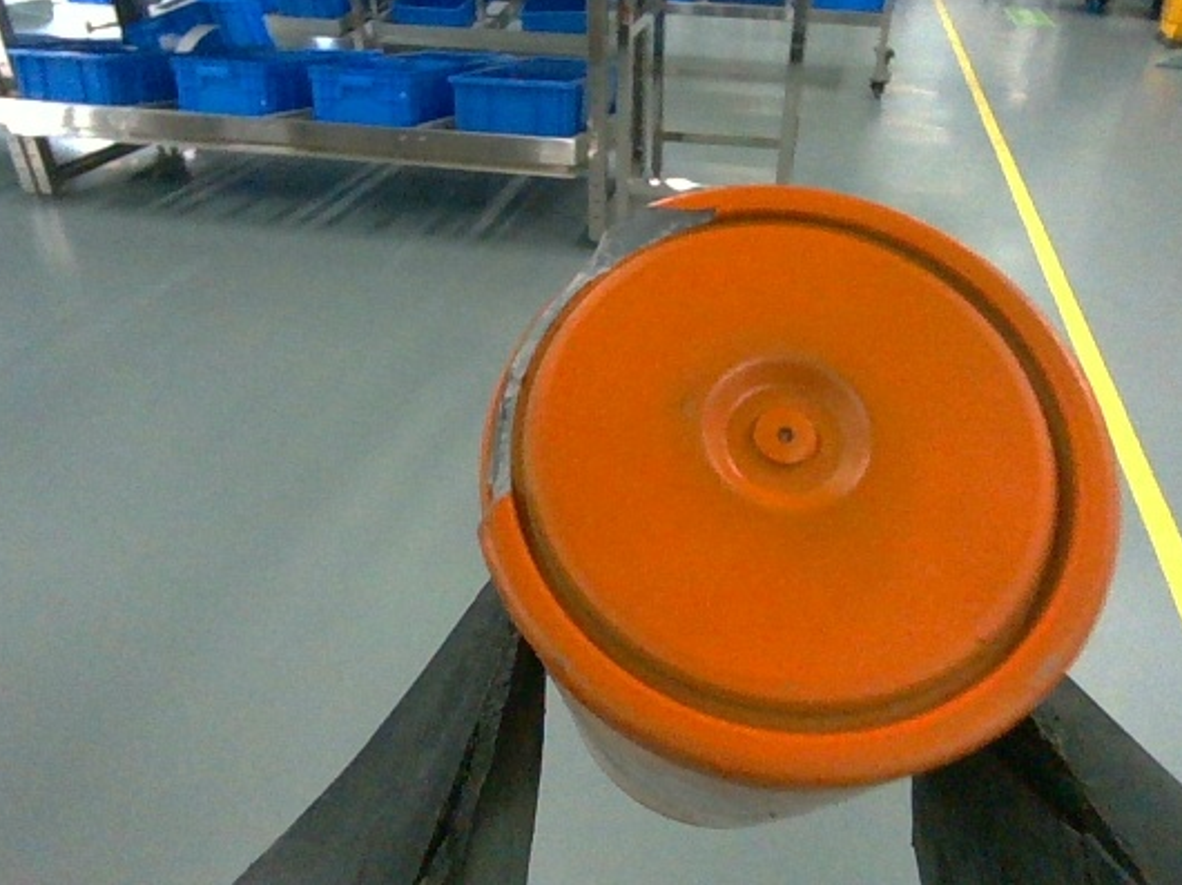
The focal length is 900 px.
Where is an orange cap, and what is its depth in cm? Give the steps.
Location: (801, 482)
Edge pixels: (526, 343), (1081, 648)
Size in pixels = √((1081 − 526)² + (648 − 343)²) = 633 px
Physical size ≈ 4.6 cm
Depth = focal length × physical size ÷ size in pixels = 900 × 4.6 ÷ 633 = 6.5 cm
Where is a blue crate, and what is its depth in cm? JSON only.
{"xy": [485, 94], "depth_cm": 236.6}
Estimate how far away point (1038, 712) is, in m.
0.065
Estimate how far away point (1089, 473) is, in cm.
6.5
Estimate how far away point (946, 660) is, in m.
0.062
